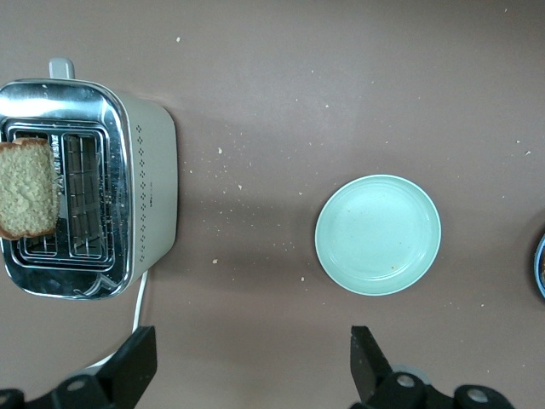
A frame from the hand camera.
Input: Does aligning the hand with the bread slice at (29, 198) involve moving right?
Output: No.
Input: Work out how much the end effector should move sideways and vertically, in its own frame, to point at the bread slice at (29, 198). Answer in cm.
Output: The gripper should go 25.4 centimetres to the left and 5.6 centimetres up.
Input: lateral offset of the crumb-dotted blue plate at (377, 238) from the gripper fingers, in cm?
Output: It comes to 17.7 centimetres to the right.
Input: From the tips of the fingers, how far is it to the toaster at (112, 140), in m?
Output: Looks like 0.279 metres.
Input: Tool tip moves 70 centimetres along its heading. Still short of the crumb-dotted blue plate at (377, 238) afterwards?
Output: No.
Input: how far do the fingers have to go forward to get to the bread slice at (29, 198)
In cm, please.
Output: 19.2 centimetres.
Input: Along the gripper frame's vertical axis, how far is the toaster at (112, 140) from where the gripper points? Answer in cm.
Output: In gripper coordinates, the vertical correction needed to align with the toaster at (112, 140) is 11.8 centimetres up.
